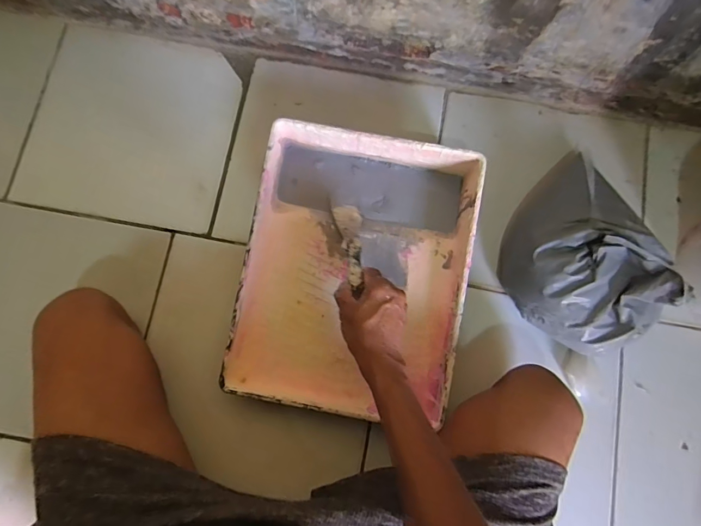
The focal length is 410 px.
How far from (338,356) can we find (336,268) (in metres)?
0.118

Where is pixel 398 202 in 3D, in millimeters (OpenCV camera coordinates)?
(67, -85, 586)

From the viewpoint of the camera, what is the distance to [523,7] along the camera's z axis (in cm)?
48.8

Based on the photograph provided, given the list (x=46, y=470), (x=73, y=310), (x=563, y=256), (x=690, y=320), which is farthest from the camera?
(x=690, y=320)

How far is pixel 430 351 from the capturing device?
0.542 metres

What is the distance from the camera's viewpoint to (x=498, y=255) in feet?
1.953

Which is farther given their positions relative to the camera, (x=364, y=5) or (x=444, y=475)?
(x=364, y=5)

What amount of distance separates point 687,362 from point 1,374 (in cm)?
93.3

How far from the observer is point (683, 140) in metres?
0.634

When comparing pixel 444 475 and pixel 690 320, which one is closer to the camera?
pixel 444 475

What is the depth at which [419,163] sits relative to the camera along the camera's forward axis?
22.38 inches

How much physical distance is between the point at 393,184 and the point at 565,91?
11.37 inches

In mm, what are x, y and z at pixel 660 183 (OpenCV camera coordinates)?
(458, -117, 622)

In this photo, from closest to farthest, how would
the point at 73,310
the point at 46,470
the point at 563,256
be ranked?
1. the point at 46,470
2. the point at 73,310
3. the point at 563,256

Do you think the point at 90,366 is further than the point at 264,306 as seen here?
No

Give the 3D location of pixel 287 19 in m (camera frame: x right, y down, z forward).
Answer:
(-0.090, -0.342, 0.577)

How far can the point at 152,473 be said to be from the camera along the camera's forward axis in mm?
401

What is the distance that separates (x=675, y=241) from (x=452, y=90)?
0.390 meters

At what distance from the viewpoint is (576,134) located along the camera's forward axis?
62.4cm

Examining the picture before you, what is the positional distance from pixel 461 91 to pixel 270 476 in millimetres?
623

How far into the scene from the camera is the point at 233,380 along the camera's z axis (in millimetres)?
521

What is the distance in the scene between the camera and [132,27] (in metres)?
0.650

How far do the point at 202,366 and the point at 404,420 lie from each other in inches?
12.88
